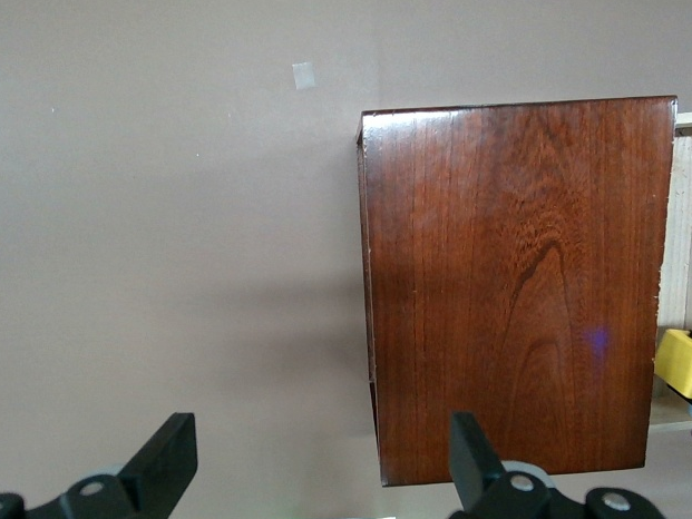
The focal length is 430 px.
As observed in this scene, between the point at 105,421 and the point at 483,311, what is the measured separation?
555 mm

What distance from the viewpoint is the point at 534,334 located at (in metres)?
0.380

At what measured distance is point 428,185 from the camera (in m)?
0.354

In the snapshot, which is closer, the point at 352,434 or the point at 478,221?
the point at 478,221

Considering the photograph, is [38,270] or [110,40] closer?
[110,40]

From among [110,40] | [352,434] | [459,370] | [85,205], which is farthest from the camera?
[352,434]

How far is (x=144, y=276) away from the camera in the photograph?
57.7cm

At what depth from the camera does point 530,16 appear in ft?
1.727

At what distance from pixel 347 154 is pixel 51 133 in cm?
37.1

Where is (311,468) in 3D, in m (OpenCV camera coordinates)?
(-0.051, 0.310, 0.633)

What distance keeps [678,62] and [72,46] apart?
0.747 meters

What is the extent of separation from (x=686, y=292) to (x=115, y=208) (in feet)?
2.257

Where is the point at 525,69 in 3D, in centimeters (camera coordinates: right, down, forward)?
(22.5, -23.8, 53.7)

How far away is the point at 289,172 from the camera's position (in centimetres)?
55.5

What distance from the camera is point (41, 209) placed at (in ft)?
1.834

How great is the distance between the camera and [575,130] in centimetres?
34.9

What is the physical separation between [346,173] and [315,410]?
0.336m

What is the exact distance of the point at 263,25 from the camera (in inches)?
20.57

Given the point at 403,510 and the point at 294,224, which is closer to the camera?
the point at 294,224

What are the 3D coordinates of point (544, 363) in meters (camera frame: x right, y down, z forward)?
(0.179, 0.094, 0.385)

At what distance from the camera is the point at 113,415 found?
61.3 cm

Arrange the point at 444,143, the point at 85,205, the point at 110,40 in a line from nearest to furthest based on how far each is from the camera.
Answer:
the point at 444,143 → the point at 110,40 → the point at 85,205

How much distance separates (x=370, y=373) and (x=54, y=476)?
49.0 cm
